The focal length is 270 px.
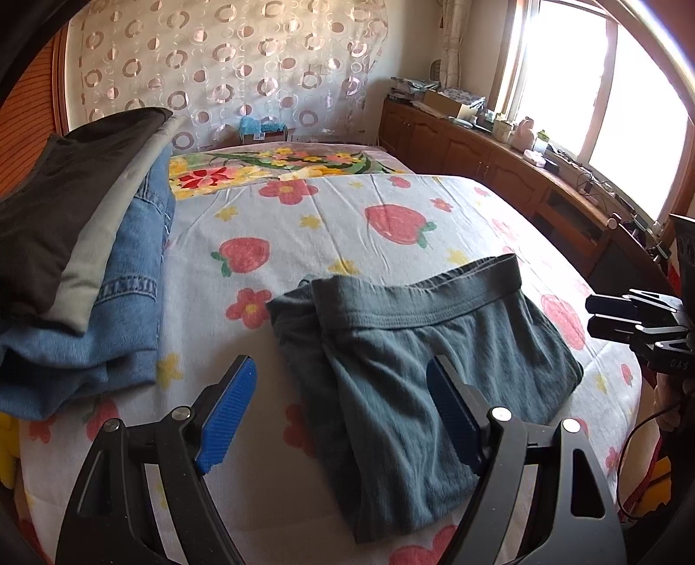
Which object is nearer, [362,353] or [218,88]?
[362,353]

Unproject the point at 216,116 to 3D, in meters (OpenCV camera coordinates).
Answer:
(-0.866, -1.229, 1.429)

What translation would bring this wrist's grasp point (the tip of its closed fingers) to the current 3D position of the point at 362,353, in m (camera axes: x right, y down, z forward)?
(0.012, -0.004, 0.007)

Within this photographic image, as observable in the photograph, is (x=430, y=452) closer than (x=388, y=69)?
Yes

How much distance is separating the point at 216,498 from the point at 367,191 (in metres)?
0.342

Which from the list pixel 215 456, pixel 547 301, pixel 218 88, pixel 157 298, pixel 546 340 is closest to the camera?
pixel 215 456

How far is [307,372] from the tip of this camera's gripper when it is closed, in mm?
22

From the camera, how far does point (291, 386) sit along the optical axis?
0.500 feet

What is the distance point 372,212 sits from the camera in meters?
0.293

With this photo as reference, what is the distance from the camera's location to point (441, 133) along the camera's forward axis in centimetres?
145.4

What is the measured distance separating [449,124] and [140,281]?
1822 millimetres

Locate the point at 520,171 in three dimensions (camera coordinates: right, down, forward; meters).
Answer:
(0.925, -0.635, 1.063)

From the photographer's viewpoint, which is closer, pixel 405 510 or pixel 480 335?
pixel 405 510

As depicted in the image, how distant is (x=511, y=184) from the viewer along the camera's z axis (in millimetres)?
1139

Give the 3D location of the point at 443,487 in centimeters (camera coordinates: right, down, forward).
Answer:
(5.3, 10.0, 10.6)

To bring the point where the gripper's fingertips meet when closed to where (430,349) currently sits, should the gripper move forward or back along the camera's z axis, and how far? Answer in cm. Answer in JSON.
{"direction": "forward", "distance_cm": 2.9}

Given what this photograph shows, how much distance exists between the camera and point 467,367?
16.0 centimetres

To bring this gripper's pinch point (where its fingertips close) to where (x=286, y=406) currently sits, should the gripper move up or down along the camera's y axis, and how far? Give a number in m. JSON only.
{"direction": "down", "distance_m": 0.029}

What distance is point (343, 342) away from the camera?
0.462ft

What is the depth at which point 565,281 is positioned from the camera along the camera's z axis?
0.903 feet

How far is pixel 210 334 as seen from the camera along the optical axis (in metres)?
0.166

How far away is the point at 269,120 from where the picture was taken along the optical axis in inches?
63.73

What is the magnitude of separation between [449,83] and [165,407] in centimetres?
232.8

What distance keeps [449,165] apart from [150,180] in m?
1.743

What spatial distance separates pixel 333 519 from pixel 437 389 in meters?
0.088

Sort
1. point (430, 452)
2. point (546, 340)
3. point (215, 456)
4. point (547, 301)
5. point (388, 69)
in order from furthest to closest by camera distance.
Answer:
point (388, 69)
point (547, 301)
point (546, 340)
point (430, 452)
point (215, 456)

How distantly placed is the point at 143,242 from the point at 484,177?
162.9 centimetres
